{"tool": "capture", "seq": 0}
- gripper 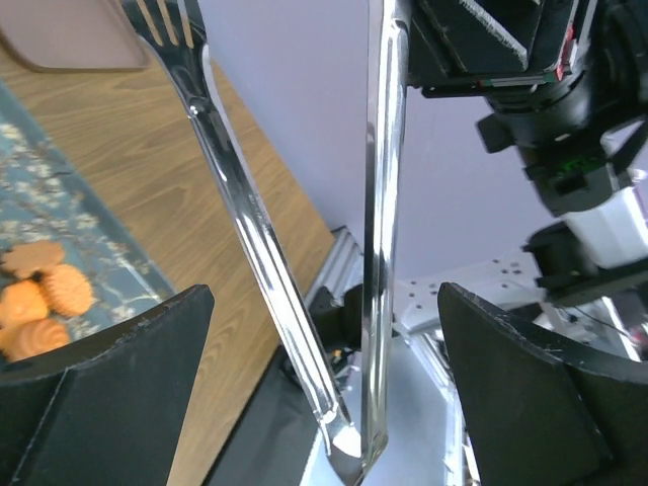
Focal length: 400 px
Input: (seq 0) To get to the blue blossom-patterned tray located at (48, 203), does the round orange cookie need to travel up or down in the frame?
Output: Up.
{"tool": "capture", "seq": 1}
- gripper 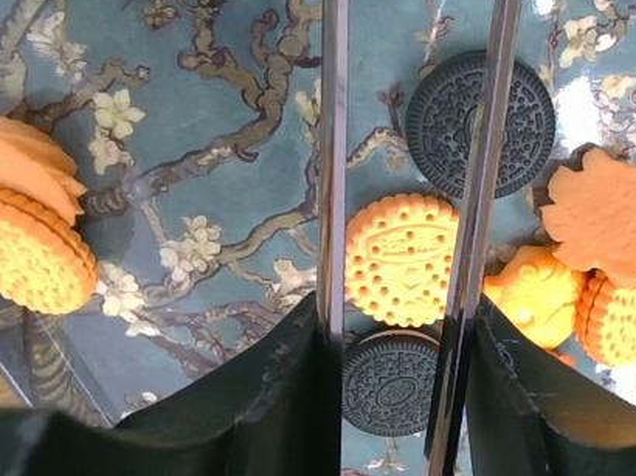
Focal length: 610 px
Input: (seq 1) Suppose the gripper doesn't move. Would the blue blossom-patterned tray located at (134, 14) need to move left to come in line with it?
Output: Nope.
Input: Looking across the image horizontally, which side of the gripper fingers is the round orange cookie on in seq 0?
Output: Left.
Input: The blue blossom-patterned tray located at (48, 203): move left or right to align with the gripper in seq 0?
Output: Right.
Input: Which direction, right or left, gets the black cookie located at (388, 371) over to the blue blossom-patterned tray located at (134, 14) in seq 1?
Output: Left.
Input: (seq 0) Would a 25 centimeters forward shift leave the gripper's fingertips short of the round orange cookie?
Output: Nope.
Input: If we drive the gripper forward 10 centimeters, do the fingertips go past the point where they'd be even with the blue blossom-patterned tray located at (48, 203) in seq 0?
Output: Nope.
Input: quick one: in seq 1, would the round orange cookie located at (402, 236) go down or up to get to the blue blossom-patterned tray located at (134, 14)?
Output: Up.
